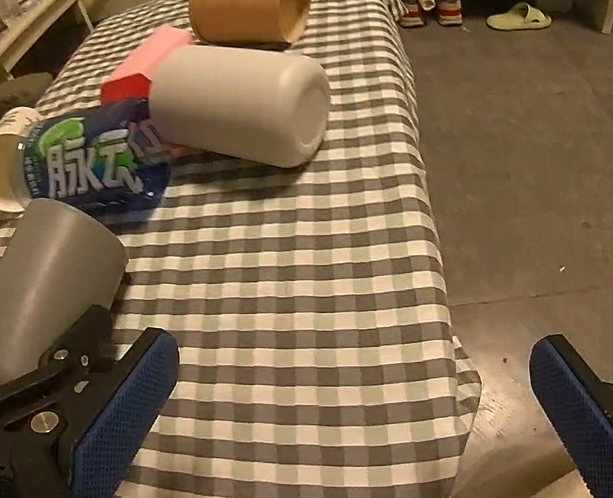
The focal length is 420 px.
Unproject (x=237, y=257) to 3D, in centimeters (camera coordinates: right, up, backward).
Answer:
(-3.8, -0.5, -23.4)

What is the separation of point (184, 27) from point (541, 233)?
0.730 m

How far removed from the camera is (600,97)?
36.22 inches

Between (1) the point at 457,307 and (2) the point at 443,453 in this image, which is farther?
(1) the point at 457,307

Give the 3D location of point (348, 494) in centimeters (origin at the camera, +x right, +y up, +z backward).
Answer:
(1.5, -10.4, -15.7)

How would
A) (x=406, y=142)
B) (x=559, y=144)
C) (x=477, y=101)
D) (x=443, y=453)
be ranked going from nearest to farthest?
(x=443, y=453) < (x=406, y=142) < (x=559, y=144) < (x=477, y=101)

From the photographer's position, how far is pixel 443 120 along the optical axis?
96.7 cm

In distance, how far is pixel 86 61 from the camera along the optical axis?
1.374ft

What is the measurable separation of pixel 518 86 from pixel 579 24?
0.559 metres

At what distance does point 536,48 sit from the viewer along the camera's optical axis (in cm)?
108.0

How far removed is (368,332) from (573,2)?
1704 millimetres

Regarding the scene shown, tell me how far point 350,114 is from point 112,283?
18.8 cm

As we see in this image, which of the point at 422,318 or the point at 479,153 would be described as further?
the point at 479,153

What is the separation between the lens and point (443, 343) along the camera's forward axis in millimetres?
185

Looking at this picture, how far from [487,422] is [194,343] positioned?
0.567m

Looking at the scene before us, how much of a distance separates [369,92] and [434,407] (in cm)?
21.9

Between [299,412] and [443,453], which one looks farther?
[299,412]

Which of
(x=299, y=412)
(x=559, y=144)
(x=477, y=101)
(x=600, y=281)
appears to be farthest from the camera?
(x=477, y=101)

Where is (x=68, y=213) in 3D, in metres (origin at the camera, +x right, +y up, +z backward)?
(-0.121, 0.015, -0.188)

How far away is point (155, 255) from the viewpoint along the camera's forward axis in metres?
0.246

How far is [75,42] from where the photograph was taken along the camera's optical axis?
3.698ft

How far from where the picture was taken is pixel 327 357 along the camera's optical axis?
7.61 inches

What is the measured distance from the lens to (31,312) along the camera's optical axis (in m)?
0.168
